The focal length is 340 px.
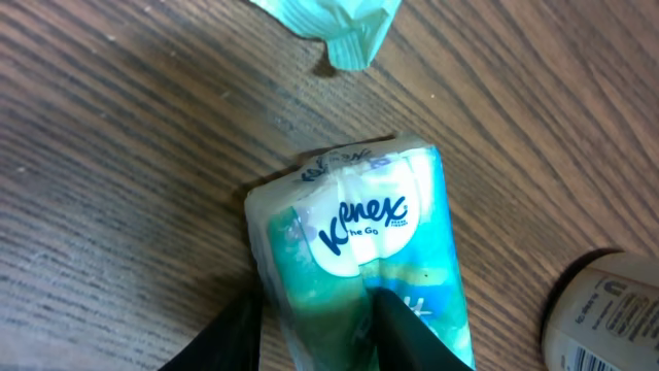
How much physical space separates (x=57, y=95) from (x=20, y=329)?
0.060 metres

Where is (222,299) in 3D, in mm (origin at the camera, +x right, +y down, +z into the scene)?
(-31, 34, 98)

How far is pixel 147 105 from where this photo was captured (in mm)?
83

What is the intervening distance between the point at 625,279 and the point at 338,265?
0.378 feet

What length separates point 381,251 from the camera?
0.282ft

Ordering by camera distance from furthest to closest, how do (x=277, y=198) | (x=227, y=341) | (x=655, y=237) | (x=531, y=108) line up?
1. (x=655, y=237)
2. (x=531, y=108)
3. (x=277, y=198)
4. (x=227, y=341)

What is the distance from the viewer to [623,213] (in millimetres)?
141

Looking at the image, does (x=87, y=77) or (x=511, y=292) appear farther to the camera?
(x=511, y=292)

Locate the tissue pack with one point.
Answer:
(360, 242)

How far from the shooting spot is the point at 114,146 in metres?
0.082

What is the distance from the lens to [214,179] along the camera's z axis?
0.091 meters

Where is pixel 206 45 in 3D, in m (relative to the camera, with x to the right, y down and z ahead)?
(-0.030, -0.035, 0.084)

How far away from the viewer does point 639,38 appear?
124 millimetres

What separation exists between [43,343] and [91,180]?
0.149 feet

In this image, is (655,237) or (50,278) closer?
(50,278)

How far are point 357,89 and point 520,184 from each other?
0.072 meters

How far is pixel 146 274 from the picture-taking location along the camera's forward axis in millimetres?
91

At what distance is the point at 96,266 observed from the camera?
3.41 inches
